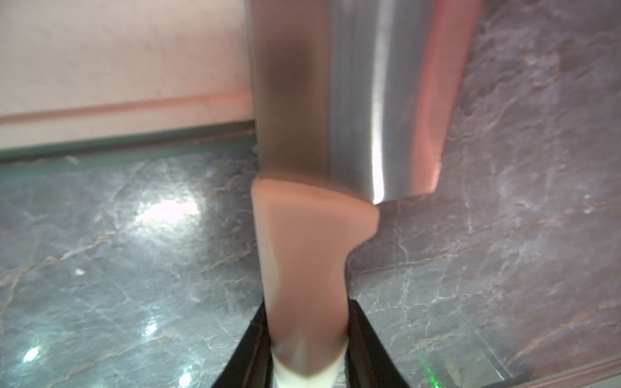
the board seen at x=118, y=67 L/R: Left
